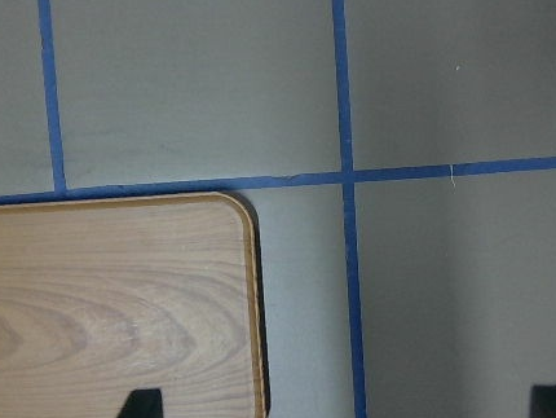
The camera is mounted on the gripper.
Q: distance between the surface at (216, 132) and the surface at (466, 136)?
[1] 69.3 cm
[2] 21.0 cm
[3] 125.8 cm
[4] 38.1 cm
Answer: [2] 21.0 cm
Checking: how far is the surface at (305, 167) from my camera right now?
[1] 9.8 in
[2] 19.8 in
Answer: [2] 19.8 in
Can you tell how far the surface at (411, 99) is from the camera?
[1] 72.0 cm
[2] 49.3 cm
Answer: [2] 49.3 cm
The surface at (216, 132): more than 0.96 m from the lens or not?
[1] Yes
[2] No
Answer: [2] No
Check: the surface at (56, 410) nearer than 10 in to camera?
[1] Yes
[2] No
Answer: [2] No
